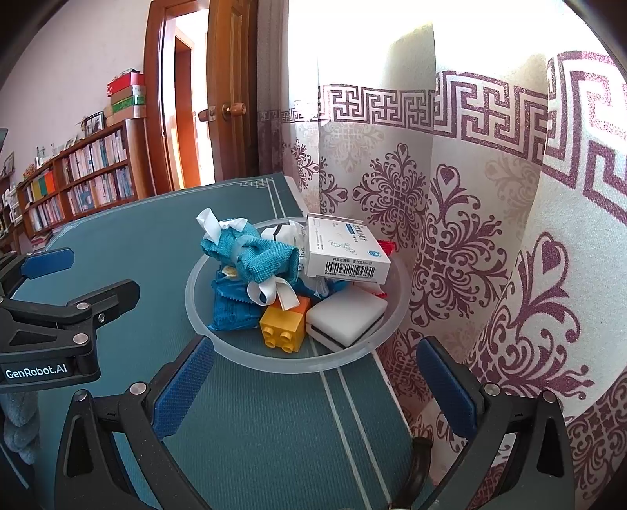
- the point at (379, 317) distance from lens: 19.0 centimetres
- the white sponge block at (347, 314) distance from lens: 19.0 centimetres
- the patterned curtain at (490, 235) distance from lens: 13.8 centimetres
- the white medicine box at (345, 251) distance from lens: 17.8 centimetres
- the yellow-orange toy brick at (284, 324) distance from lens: 18.6 centimetres
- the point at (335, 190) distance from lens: 29.8 centimetres
